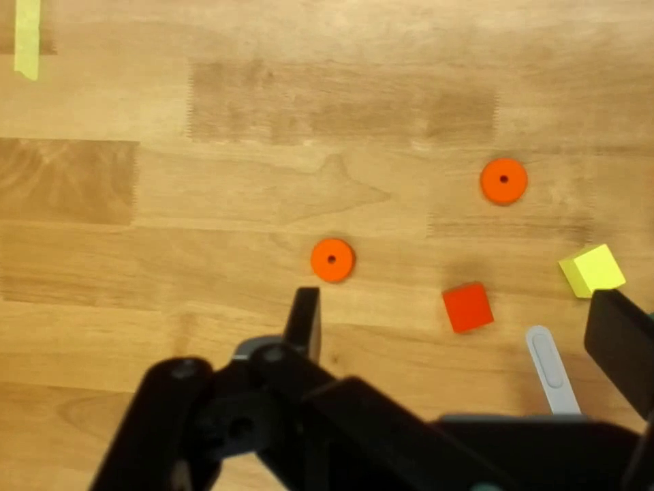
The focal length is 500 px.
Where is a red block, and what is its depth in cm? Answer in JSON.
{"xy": [468, 307], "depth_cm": 39.7}
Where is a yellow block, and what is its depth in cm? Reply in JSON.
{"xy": [592, 271], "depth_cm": 38.7}
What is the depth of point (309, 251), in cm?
43.9
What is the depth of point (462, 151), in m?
0.425
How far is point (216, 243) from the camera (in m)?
0.448
